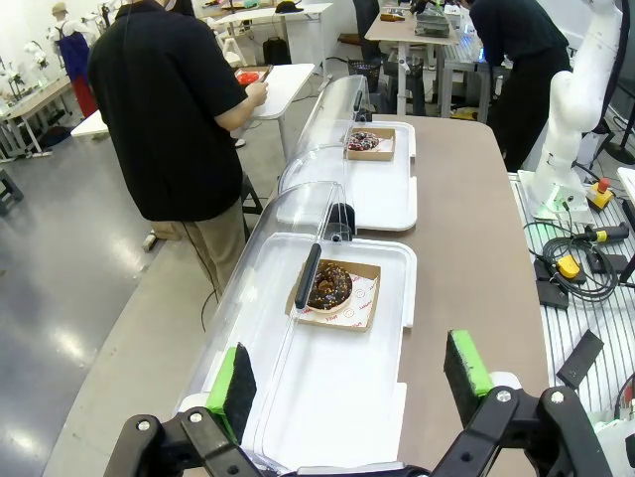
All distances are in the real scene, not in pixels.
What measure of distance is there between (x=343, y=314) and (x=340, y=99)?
0.495 meters

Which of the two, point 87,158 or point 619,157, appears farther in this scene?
point 87,158

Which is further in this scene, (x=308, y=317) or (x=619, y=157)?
(x=619, y=157)

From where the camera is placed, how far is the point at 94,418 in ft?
4.303

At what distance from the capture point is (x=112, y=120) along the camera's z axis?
30.27 inches

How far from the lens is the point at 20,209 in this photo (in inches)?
103.29

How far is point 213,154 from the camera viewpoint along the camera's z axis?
851 mm

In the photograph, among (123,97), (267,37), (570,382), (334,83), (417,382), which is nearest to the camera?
(417,382)

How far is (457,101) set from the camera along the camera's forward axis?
8.350 ft

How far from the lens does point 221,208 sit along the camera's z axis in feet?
3.117

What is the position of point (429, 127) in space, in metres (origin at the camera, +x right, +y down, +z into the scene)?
(0.337, -0.344, 1.011)

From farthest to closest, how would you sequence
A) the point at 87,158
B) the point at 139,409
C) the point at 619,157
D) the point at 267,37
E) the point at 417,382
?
the point at 267,37 → the point at 87,158 → the point at 619,157 → the point at 139,409 → the point at 417,382

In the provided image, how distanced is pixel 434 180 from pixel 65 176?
3442mm

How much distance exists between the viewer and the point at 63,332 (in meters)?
1.666

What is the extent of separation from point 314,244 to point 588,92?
2.518 feet

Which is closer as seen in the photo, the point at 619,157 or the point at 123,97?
the point at 123,97

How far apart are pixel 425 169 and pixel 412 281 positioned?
0.379 meters

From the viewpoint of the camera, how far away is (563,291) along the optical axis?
720 millimetres

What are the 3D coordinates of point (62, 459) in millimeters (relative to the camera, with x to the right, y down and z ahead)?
(-1178, 1002, 1143)

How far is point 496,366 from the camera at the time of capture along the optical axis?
19.87 inches

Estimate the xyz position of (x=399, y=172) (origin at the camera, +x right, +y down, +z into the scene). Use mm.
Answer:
(201, -171, 854)

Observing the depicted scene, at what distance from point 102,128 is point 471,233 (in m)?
1.568

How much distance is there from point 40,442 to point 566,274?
221.7 cm
